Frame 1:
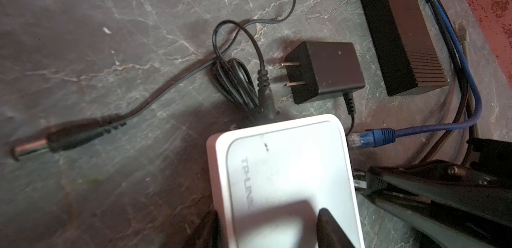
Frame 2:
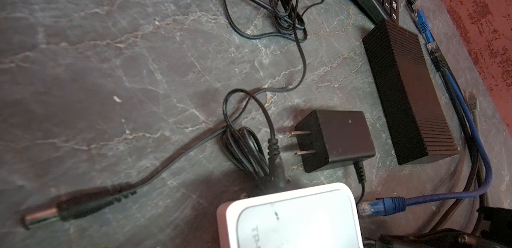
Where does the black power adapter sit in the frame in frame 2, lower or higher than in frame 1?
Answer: lower
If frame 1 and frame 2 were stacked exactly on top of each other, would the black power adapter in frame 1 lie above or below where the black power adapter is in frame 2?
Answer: above
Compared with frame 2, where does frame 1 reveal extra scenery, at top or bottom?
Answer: bottom
